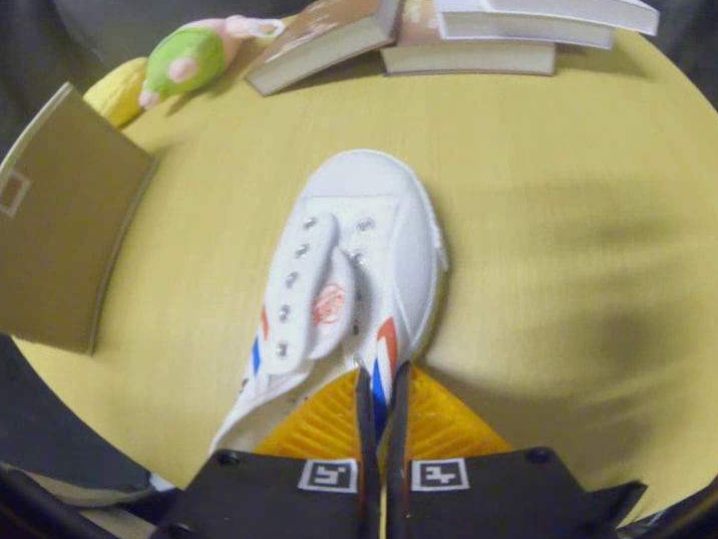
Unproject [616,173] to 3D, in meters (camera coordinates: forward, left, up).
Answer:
(0.167, -0.178, 0.074)

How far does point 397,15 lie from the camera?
237 millimetres

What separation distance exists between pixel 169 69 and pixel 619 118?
0.502 meters

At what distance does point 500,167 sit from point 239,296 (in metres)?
0.214

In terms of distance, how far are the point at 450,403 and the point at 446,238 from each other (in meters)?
0.119

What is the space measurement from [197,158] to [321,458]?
34.8 cm

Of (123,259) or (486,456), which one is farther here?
(123,259)

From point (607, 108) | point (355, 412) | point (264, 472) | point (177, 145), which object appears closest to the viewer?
point (264, 472)

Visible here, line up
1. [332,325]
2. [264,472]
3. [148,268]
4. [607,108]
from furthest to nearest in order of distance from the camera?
1. [148,268]
2. [607,108]
3. [332,325]
4. [264,472]

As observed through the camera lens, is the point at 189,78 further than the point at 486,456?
Yes

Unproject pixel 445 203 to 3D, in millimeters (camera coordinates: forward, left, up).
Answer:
(204, -56, 49)

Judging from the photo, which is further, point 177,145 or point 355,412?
point 177,145

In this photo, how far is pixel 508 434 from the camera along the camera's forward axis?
0.152m

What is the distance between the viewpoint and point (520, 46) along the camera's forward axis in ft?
0.622

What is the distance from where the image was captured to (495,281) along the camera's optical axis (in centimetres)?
18.0

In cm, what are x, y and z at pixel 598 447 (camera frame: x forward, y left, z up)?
(12.7, -13.7, -12.6)

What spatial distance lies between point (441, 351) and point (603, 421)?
115mm

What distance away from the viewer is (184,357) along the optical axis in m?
0.234

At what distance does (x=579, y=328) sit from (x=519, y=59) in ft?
0.831

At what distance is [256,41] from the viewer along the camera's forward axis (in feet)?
1.246

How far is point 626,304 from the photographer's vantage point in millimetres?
147

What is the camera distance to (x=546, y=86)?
8.10 inches

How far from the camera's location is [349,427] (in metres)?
0.102
